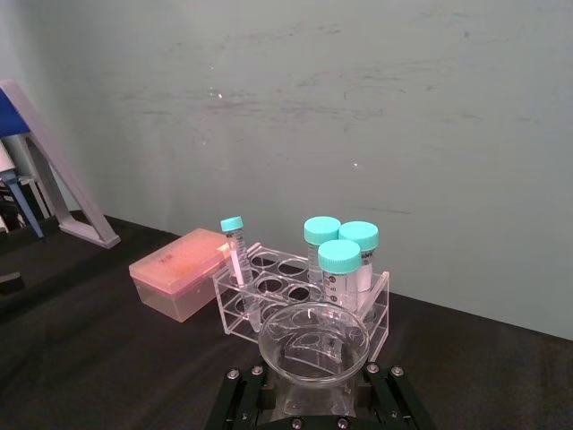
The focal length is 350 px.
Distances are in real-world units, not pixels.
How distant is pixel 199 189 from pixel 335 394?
88.7 centimetres

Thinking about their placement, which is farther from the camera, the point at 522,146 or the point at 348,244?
the point at 522,146

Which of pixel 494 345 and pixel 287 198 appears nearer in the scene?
pixel 494 345

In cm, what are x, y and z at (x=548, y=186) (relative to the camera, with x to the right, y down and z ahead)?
(39.1, -4.3, 52.1)

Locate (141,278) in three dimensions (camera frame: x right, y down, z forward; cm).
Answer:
(-17.1, 7.4, 41.5)

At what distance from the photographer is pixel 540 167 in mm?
517

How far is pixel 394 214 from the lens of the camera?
67.5 centimetres

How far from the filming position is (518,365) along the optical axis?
306 millimetres

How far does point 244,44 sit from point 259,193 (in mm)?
323

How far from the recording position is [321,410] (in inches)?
4.92

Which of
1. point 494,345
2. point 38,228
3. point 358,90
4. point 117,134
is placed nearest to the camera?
point 494,345

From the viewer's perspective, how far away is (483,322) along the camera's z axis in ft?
1.15

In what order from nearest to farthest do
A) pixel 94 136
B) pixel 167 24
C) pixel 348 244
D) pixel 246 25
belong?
pixel 348 244
pixel 246 25
pixel 167 24
pixel 94 136

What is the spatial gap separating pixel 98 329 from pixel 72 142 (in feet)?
3.49

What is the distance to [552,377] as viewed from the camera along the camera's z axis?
29.3 centimetres

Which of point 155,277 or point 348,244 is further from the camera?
point 155,277

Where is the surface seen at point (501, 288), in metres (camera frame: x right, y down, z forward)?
(0.383, 0.128, 0.620)

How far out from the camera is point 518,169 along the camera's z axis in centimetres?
53.2

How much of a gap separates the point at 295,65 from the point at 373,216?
1.070 ft

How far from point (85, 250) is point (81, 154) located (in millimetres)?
808

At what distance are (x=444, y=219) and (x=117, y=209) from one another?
1.09 meters

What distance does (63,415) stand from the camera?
313 mm

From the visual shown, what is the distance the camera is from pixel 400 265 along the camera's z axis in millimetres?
715
